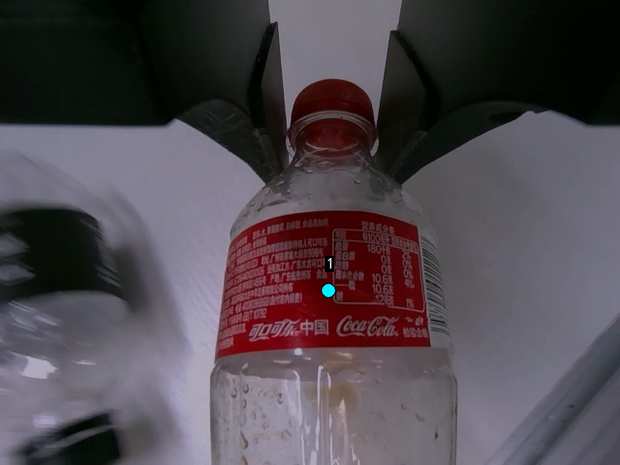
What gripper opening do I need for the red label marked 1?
Around 1.2 inches, I'd say.
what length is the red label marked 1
I make the red label marked 1 about 2.0 inches.
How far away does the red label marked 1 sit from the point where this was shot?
Approximately 3.3 inches.
